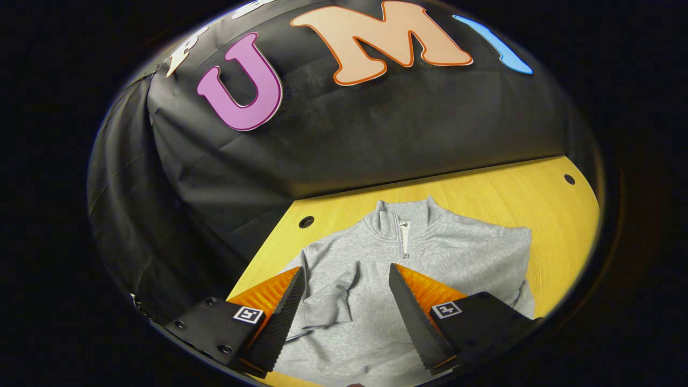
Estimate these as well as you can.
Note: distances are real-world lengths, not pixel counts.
Pixel (370,206) lies at a distance from pixel (439,203) of about 18.7cm.
The straight-line distance between pixel (294,186) and pixel (469,188) is 53.3cm.
Compared with pixel (395,267), pixel (439,203) is farther from the lens by 23.6cm.
The distance from the camera to pixel (318,116) is 38.1cm.
